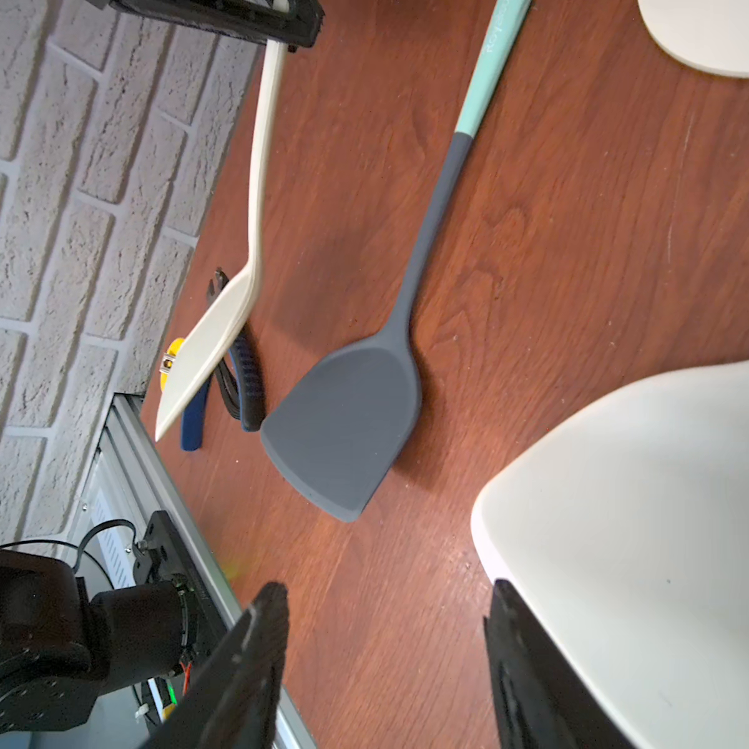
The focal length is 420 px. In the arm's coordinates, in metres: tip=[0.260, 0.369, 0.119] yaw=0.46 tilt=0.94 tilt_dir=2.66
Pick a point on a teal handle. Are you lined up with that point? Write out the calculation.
Teal handle: pixel (482, 76)
Where the gripper would land if lowered vertically: (499, 569)
Gap right in the image ≈ -0.014 m
Gap up in the image ≈ 0.227 m
Image right, in the arm's axes = (cos(yaw), sin(yaw)) = (cos(0.46), sin(0.46)) = (0.896, 0.444)
Image up, in the arm's axes = (-sin(yaw), cos(yaw)) = (-0.444, 0.896)
Move = gap right * image right + gap up * image up = -0.014 * (0.896, 0.444) + 0.227 * (-0.444, 0.896) = (-0.113, 0.197) m
New position = tip + move = (0.260, 0.369) + (-0.113, 0.197) = (0.147, 0.566) m
Distance to move = sqrt((-0.113)^2 + 0.197^2) = 0.227 m
Lined up (within 0.02 m)? 0.227 >= 0.02, so no
